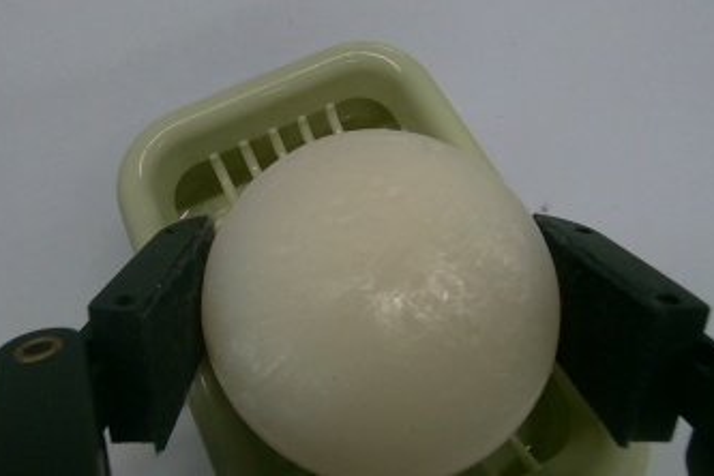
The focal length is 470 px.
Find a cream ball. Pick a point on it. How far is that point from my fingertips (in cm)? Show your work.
Where the fingertips would meet: at (363, 249), depth ≈ 11.4 cm
Cream ball: at (382, 307), depth ≈ 7.0 cm
Ahead = object depth − fingertip depth = 7.0 − 11.4 = -4.4 cm
Right of the fingertips ≈ -0.1 cm
Down from the fingertips ≈ 0.6 cm
Straight-line distance = √(ahead² + right² + down²) = √((-4.4)² + (-0.1)² + 0.6²) = 4.4 cm
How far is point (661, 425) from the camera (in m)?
0.07
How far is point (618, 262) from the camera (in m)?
0.08
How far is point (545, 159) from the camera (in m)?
0.15
